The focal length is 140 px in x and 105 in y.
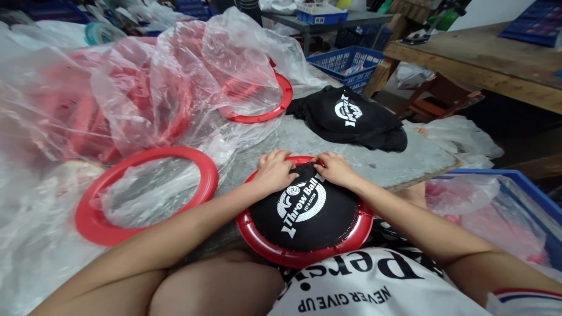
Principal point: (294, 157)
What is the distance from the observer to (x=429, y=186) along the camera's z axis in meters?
0.645

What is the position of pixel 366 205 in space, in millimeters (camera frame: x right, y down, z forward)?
(154, 135, 296)

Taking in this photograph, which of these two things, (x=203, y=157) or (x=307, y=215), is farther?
(x=203, y=157)

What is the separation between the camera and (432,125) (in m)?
0.880

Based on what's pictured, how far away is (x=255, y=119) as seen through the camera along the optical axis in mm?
524

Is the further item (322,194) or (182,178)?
(182,178)

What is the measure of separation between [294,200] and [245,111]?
44.7 centimetres

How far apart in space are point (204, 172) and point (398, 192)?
629 mm

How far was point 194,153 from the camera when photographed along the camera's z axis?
1.283ft

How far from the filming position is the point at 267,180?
272 millimetres

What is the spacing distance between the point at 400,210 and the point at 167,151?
0.581 meters

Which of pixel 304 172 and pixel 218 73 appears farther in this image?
pixel 218 73

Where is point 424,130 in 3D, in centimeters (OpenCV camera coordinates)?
(63.2, -17.3, 67.1)

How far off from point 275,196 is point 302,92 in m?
0.589

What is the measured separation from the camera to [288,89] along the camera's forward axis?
516mm

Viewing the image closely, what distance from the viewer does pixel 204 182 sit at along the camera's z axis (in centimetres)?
33.8

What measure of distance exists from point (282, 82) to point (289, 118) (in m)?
0.187

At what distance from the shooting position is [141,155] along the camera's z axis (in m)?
0.388

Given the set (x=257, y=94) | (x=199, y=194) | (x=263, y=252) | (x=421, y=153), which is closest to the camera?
(x=263, y=252)

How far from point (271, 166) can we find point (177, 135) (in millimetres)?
311

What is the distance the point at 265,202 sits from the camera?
0.309 metres

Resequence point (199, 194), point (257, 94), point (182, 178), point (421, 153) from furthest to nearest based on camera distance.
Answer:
1. point (257, 94)
2. point (421, 153)
3. point (182, 178)
4. point (199, 194)

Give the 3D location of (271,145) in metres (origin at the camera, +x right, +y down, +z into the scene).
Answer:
(-0.070, -0.054, 0.439)
